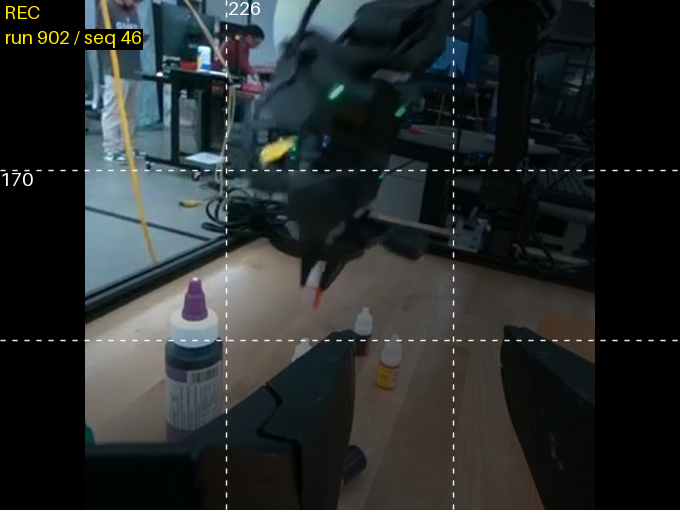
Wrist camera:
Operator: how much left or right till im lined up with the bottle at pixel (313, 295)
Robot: Roughly 8.3 centimetres to the left.
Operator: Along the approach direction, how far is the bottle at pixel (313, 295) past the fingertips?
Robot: That'd be 34.4 centimetres.
